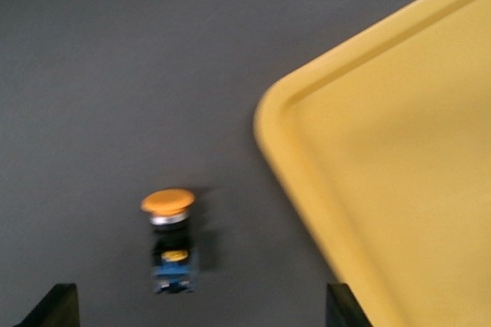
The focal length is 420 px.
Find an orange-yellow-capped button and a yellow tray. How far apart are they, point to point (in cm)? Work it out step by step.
Orange-yellow-capped button: at (166, 202), depth ≈ 32.9 cm
Yellow tray: at (413, 144), depth ≈ 33.0 cm
Gap in the image plane ≈ 19.8 cm
Depth gap = 33.0 − 32.9 = 0.1 cm
Straight-line distance = √(gap in the image plane² + depth gap²) = √(19.8² + 0.1²) = 19.8 cm
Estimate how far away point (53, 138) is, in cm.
35.2
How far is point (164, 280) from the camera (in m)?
0.337
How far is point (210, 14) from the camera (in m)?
0.322
